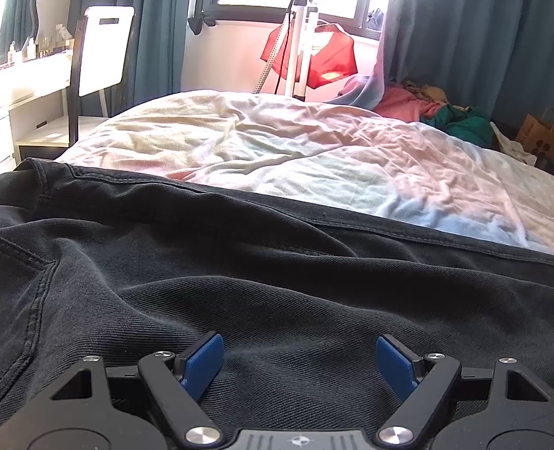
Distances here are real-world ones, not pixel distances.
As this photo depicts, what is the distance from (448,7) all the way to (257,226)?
72.21 inches

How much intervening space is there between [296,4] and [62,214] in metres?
1.167

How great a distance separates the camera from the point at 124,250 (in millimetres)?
221

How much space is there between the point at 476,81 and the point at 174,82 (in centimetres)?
168.9

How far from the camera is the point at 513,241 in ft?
1.213

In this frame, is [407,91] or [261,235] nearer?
[261,235]

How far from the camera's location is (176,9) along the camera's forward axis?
149.0cm

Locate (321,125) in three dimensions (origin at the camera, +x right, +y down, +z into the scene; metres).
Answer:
(0.078, -0.183, 0.587)

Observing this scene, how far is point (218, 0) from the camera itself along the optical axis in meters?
1.629

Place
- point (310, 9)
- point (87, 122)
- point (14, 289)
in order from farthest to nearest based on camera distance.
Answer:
point (87, 122)
point (310, 9)
point (14, 289)

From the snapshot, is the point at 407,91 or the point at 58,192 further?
the point at 407,91

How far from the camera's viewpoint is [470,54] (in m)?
1.441

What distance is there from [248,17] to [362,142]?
1.490m

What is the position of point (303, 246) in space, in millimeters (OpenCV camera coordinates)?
(19, 15, 237)

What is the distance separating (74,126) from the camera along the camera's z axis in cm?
112.2

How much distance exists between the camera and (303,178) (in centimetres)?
41.7

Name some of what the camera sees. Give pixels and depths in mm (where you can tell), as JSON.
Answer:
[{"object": "bed", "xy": [297, 142], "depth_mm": 519}, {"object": "black jeans", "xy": [253, 271]}]

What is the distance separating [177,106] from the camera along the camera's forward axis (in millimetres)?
558
